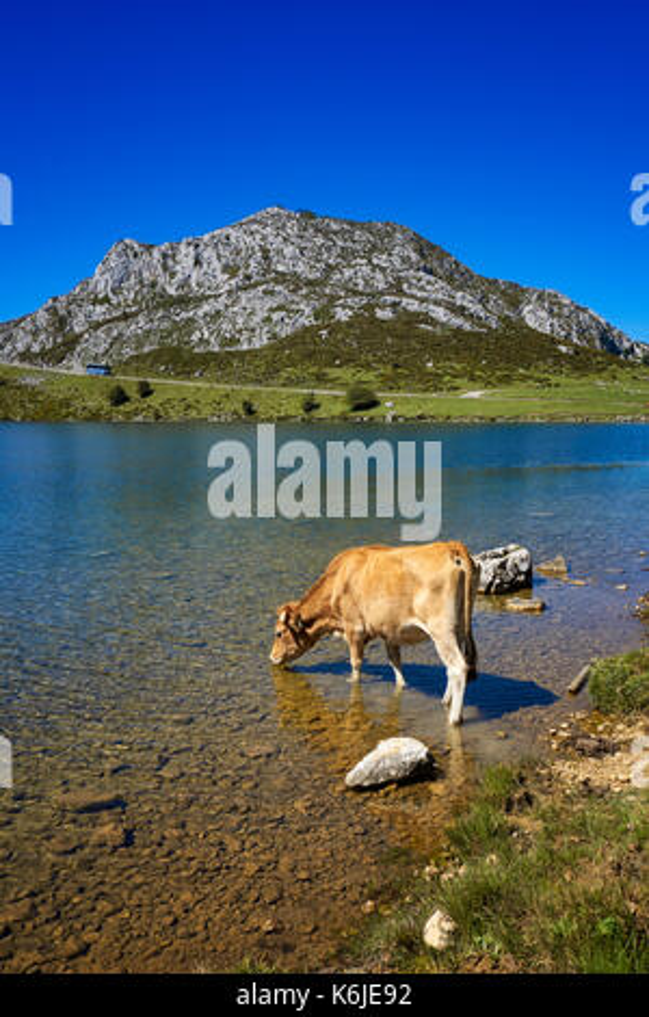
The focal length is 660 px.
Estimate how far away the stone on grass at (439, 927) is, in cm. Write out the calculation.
Edge pixels: (439, 909), (439, 951)
True size: about 36.2 cm
Size in pixels = 951 - 909 = 42 px
Depth = focal length * true size / size in pixels = 660 * 36.2 / 42 = 568.9 cm
